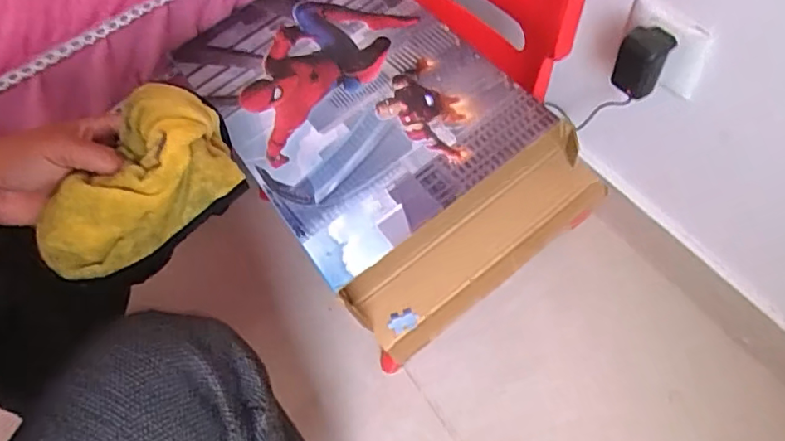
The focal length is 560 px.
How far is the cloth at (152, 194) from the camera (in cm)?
39.4
